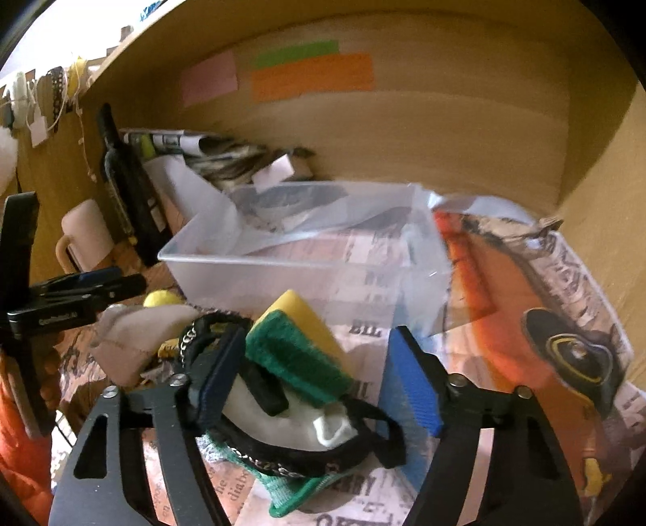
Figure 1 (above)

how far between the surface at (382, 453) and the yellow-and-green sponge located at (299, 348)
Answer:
7.3cm
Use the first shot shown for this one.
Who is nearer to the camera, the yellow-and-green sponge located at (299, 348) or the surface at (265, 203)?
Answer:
The yellow-and-green sponge located at (299, 348)
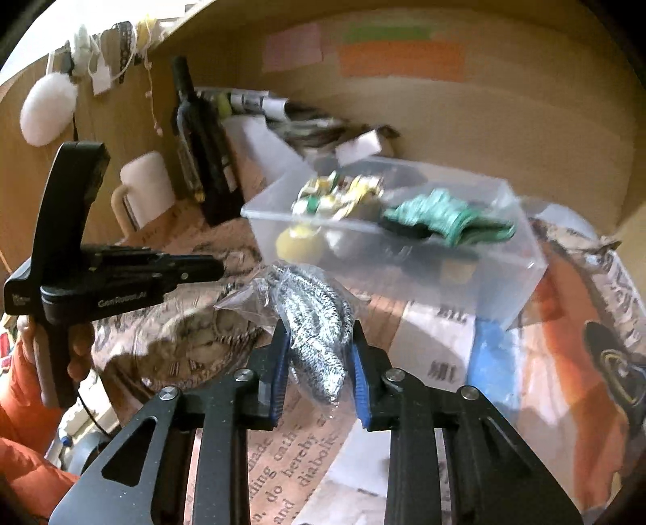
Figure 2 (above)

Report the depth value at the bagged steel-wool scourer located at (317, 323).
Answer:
10.5cm
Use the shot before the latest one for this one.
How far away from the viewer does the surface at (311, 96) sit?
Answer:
32.1cm
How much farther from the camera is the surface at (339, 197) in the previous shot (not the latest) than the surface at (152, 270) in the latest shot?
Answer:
17.8cm
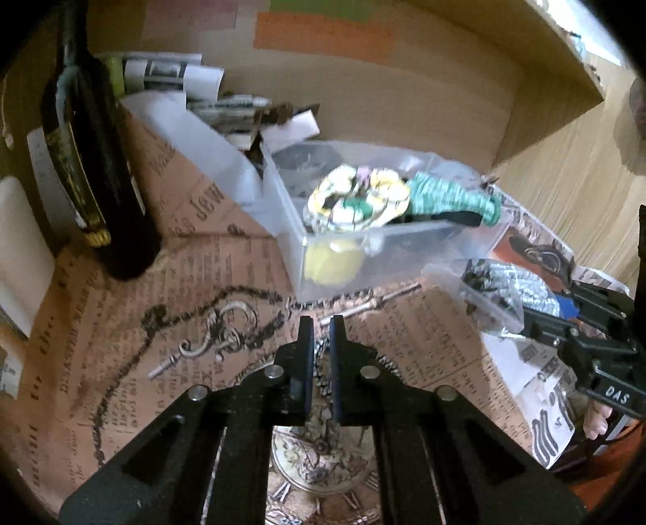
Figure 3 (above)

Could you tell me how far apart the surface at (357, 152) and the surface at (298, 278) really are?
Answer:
19.3cm
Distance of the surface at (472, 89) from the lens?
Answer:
32.0cm
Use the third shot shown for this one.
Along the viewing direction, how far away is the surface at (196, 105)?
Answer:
19.5cm
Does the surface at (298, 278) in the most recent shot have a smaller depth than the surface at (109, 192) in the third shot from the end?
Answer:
Yes
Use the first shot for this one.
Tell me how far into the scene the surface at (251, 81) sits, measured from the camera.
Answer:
32.9cm
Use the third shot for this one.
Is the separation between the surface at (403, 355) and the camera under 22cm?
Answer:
Yes
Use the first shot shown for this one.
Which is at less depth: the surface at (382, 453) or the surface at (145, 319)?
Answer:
The surface at (382, 453)
